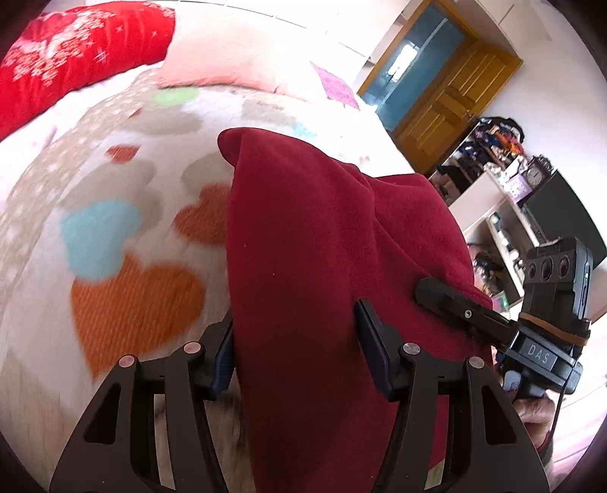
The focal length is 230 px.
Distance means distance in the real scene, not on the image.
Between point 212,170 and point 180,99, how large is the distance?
0.679 feet

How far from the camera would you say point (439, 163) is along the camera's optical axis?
6.876 feet

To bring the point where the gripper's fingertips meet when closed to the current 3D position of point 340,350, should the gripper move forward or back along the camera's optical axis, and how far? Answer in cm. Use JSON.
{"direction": "back", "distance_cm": 3.4}

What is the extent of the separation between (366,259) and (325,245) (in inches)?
1.24

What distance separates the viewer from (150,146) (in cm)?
23.0

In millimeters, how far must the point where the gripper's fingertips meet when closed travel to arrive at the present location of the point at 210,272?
88

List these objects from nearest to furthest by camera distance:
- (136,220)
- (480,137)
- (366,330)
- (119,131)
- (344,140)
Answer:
(366,330) → (136,220) → (119,131) → (344,140) → (480,137)

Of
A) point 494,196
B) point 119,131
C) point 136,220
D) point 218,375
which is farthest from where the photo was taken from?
point 494,196

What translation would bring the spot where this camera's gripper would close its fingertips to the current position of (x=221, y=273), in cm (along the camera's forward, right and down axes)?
(5.2, -6.4, -1.4)

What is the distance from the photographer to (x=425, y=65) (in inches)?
79.86

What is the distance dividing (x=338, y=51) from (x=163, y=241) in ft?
6.825

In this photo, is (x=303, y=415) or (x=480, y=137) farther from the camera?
(x=480, y=137)

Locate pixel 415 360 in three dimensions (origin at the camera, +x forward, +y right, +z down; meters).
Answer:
(0.065, 0.038, 0.037)

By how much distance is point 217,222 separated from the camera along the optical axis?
0.211 meters

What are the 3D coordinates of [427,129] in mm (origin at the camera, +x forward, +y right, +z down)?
(2264, 1547, -1436)

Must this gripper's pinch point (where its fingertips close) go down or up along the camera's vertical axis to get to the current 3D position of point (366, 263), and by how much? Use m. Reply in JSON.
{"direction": "up", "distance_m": 0.026}

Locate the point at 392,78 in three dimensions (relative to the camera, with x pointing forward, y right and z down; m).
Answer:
(2.279, 1.198, -2.215)

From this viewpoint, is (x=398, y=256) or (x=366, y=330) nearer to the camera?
(x=366, y=330)

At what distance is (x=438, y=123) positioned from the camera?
2111 mm

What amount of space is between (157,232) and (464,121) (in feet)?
9.144

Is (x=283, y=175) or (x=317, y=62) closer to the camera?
(x=283, y=175)

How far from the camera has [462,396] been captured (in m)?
0.050

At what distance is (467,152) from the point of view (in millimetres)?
1593

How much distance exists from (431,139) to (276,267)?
9.533 feet

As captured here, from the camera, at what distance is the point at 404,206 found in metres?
0.161

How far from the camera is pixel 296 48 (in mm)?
419

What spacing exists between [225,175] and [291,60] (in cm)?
38.0
